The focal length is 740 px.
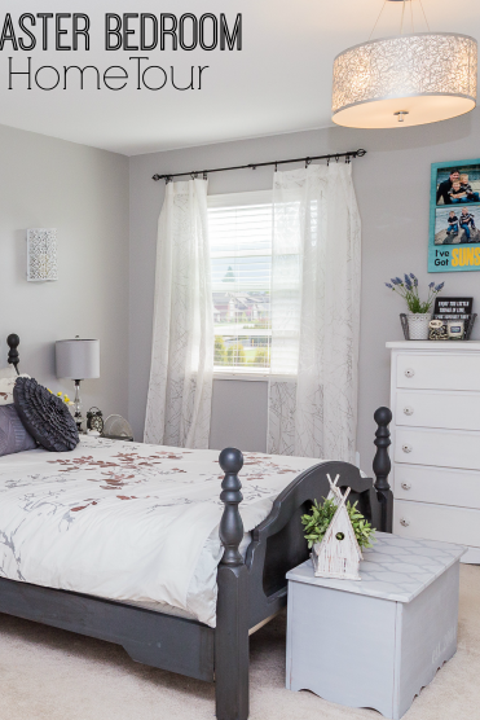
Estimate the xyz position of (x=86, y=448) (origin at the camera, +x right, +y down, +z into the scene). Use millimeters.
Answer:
(-786, 453, 3753)

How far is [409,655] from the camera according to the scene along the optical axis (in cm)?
233

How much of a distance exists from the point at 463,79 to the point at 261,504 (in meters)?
1.59

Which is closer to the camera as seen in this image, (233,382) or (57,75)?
(57,75)

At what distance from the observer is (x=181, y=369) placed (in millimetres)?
5303

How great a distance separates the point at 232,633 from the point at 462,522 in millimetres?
2032

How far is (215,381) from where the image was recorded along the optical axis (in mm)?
5256

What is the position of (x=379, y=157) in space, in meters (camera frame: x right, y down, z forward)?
(0.87, -1.25, 4.57)

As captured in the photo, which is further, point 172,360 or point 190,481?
point 172,360

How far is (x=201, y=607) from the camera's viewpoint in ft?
7.34

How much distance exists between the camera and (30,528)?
2.60 meters

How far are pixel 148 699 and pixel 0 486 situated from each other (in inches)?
39.2

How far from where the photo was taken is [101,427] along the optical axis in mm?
4938

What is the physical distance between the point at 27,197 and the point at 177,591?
325 centimetres

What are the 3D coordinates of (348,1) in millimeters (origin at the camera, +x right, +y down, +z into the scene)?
(425, -1398, 2889)

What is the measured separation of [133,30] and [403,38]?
1315 millimetres

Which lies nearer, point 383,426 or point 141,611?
point 141,611

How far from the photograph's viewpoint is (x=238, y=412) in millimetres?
5181

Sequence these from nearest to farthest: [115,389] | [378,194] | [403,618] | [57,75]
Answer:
[403,618], [57,75], [378,194], [115,389]

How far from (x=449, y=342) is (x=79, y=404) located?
2.43 m

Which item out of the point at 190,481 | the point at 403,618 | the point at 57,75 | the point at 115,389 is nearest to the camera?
the point at 403,618

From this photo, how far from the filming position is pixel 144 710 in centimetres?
234

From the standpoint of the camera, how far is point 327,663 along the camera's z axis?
2391 mm
